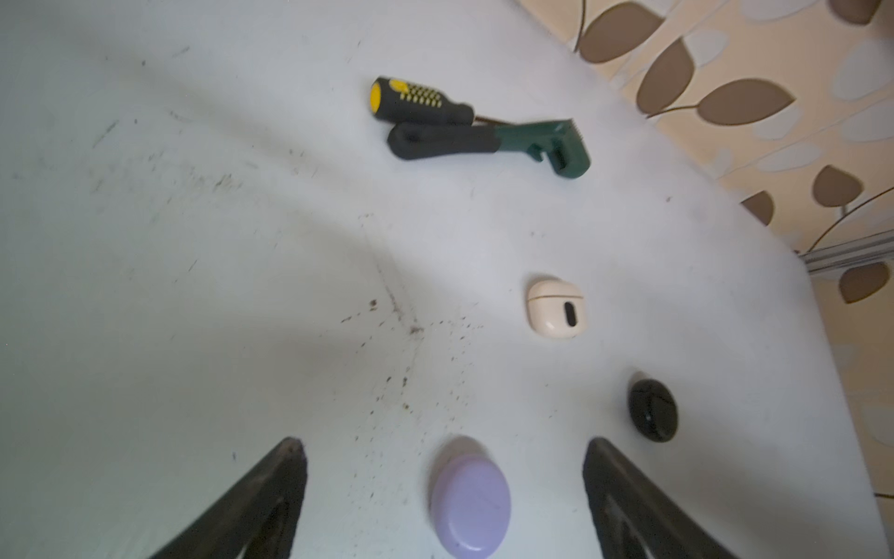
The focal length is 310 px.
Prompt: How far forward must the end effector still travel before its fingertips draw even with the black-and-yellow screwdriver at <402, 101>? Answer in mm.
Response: Close to 197 millimetres.

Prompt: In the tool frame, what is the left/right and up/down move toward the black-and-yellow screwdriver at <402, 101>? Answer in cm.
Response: The gripper should go 2.9 centimetres left and 9.4 centimetres up.

